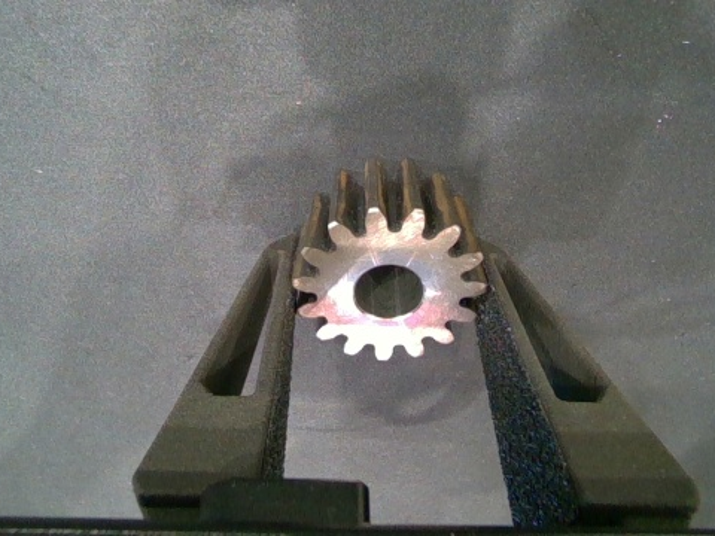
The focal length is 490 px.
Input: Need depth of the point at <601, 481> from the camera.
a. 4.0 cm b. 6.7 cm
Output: b. 6.7 cm
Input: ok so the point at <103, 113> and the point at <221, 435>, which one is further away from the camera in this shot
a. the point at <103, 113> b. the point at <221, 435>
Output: a. the point at <103, 113>
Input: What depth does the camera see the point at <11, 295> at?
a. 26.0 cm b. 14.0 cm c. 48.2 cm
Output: b. 14.0 cm
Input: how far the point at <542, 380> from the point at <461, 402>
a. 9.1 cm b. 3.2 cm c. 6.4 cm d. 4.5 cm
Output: a. 9.1 cm
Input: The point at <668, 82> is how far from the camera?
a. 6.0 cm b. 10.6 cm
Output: b. 10.6 cm
